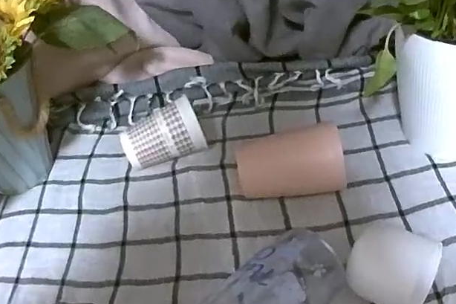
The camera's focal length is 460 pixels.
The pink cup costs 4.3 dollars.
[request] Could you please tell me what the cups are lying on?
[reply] The cups are lying on a checked cloth.
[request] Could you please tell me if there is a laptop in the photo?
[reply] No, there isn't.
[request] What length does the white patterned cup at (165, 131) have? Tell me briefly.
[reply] Around 0.095m long.
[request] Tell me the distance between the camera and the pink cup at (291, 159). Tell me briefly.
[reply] Around 0.451m.
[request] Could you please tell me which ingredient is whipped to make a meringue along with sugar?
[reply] Egg whites
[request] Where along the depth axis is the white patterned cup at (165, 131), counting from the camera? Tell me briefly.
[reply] Looks like 0.518m.
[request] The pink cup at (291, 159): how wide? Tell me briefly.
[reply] Approximately 0.066m.
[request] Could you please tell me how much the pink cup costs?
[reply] The pink cup costs 4.3 dollars.
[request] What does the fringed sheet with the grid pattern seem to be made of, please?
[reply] Woven fabric
